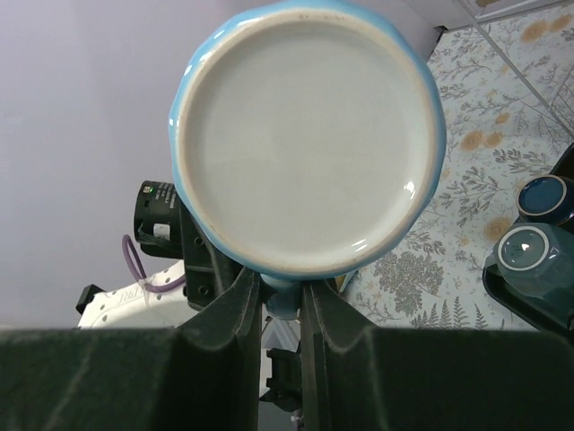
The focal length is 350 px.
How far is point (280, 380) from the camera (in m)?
0.562
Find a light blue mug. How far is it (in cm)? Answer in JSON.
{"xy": [308, 136], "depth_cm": 9.6}
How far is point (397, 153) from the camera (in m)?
0.097
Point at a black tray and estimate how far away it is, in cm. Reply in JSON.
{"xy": [499, 289], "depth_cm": 44.7}
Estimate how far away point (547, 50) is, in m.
0.543
